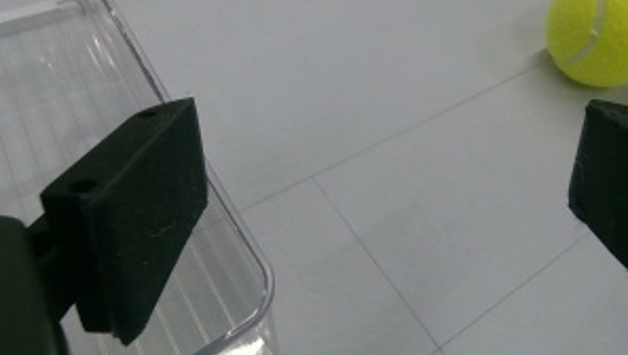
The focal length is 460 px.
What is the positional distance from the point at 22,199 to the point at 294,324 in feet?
0.417

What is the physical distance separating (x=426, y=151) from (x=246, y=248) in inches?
3.86

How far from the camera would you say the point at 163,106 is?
9.7 cm

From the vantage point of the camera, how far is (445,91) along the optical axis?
24.8cm

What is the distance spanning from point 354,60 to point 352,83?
2.0 cm

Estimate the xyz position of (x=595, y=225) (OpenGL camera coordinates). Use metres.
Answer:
(0.057, -0.010, -0.088)

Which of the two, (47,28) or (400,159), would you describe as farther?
(47,28)

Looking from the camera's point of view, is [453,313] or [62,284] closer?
[62,284]

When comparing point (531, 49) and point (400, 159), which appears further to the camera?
point (531, 49)

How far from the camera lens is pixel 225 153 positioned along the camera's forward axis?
0.725 ft

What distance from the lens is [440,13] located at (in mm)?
289

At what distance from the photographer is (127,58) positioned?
25.9 centimetres

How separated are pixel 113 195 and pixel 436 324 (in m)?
0.140

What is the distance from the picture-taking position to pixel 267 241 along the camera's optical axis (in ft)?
0.639

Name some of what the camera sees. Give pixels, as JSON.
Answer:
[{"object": "clear plastic tray", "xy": [138, 70]}]

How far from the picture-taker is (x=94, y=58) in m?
0.258

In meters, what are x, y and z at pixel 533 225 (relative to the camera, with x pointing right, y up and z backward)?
(0.100, -0.022, -0.200)

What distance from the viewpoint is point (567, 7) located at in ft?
0.737
